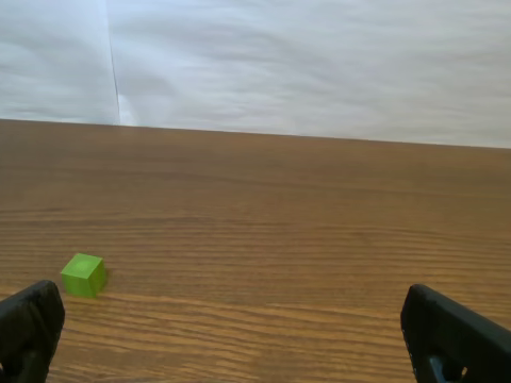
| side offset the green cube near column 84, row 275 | Left: 5 inches |
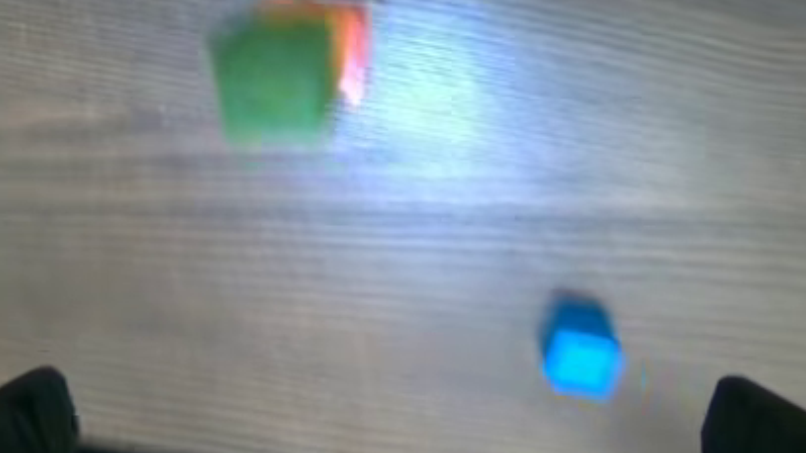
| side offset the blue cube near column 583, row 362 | Right: 3 inches |
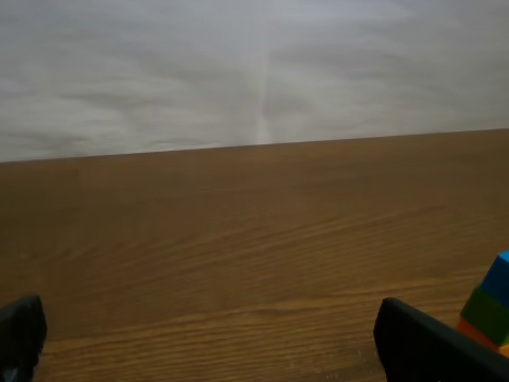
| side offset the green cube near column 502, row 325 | Right: 7 inches |
